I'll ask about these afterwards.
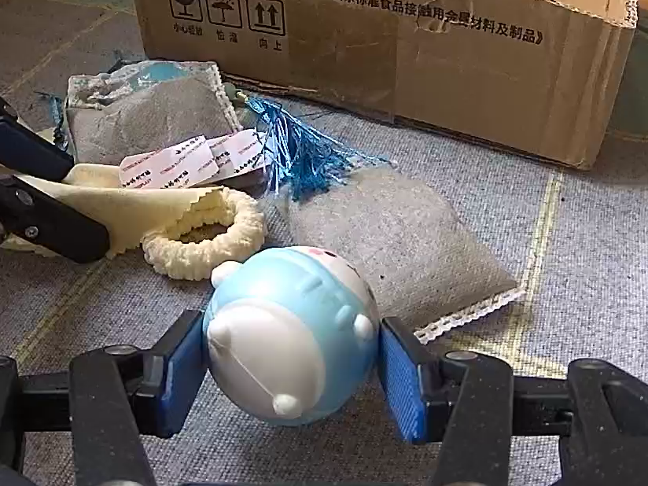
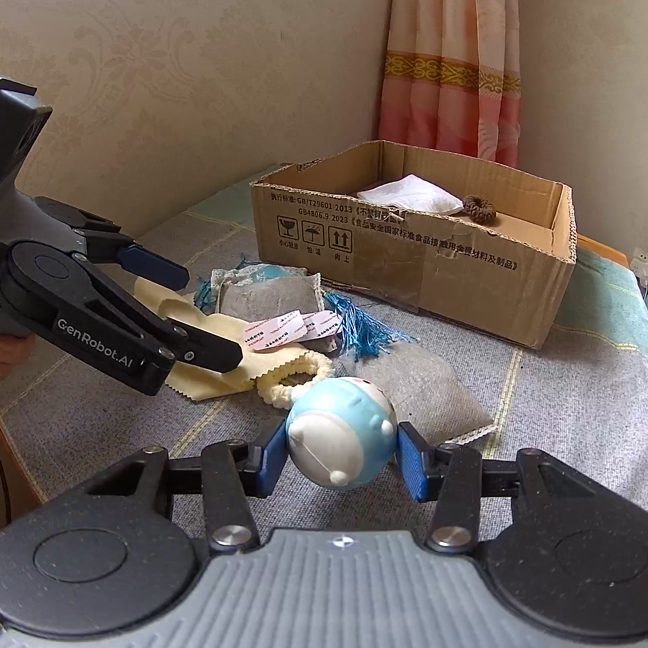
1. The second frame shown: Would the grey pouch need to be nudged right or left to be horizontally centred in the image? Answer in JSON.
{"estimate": "left"}
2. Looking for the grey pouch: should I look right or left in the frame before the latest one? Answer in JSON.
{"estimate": "right"}
